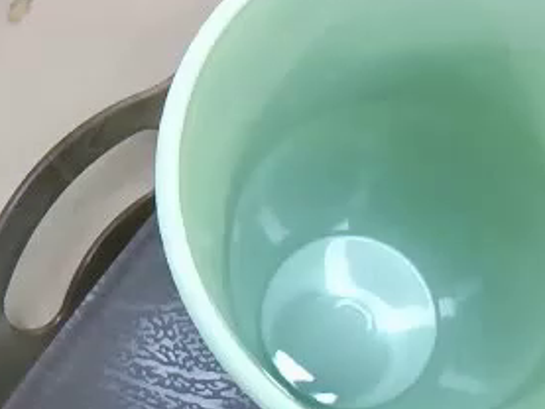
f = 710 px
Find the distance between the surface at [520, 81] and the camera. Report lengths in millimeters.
The camera is 137 millimeters from the surface at [520, 81].
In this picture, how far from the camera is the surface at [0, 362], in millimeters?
The camera is 235 millimeters from the surface at [0, 362].
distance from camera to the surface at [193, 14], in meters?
I'd say 0.290 meters.
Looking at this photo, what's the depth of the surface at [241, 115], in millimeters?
It's roughly 132 millimeters from the lens.
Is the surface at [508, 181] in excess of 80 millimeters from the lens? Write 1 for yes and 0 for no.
1
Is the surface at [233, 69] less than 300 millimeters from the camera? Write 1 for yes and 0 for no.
1
